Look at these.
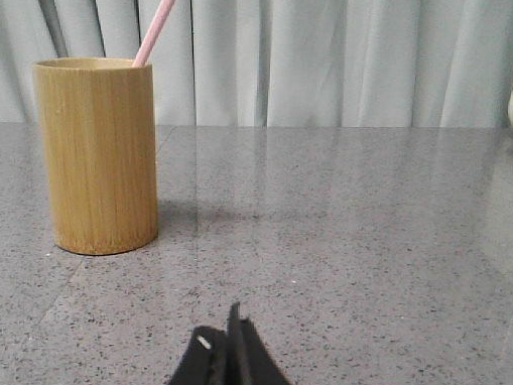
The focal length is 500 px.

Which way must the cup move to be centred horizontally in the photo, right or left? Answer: right
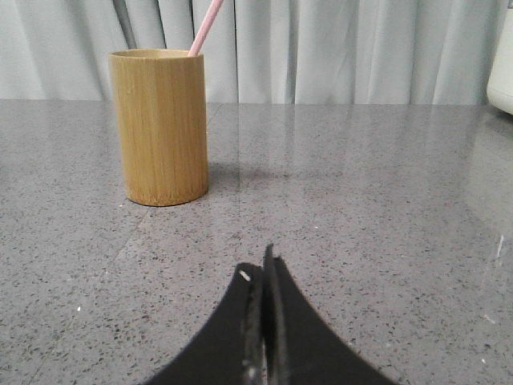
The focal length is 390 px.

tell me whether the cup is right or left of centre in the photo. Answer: left
